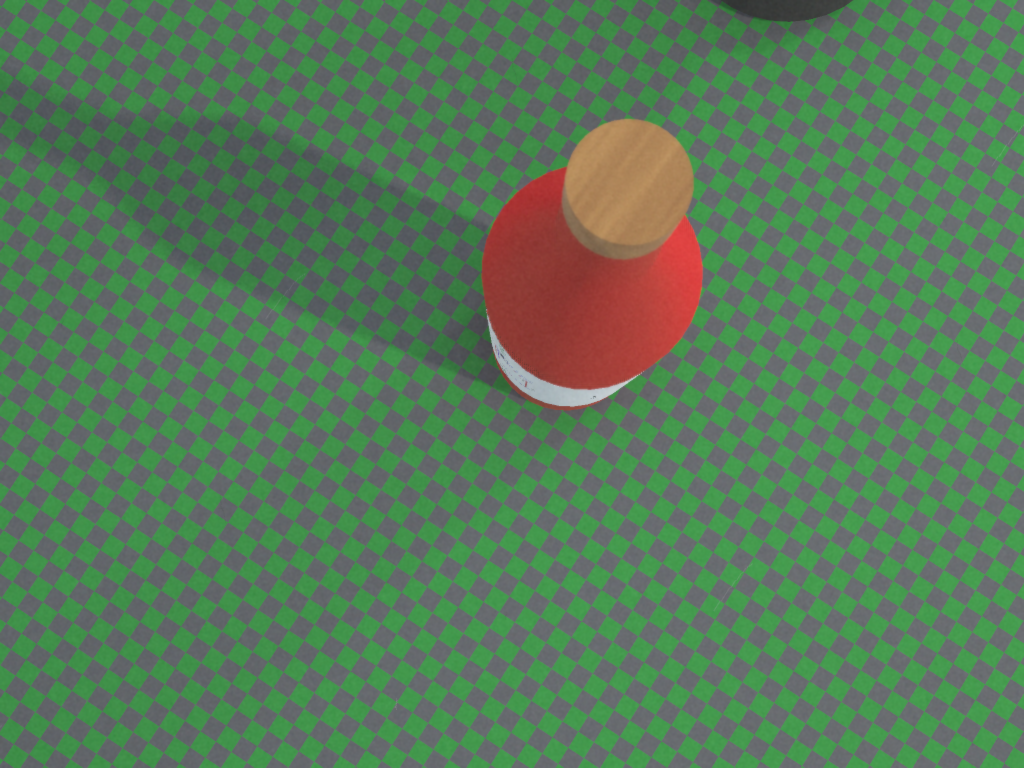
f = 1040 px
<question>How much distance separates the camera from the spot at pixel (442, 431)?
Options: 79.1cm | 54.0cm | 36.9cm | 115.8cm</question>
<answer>54.0cm</answer>
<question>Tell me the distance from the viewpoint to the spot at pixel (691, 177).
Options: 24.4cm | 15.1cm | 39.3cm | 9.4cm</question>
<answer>24.4cm</answer>
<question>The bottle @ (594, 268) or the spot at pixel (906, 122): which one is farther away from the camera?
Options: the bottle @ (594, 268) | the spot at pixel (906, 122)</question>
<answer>the spot at pixel (906, 122)</answer>
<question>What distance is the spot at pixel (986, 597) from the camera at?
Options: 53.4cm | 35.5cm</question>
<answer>53.4cm</answer>
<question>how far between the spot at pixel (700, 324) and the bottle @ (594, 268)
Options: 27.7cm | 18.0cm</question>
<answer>27.7cm</answer>
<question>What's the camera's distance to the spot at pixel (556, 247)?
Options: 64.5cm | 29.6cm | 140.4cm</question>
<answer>29.6cm</answer>
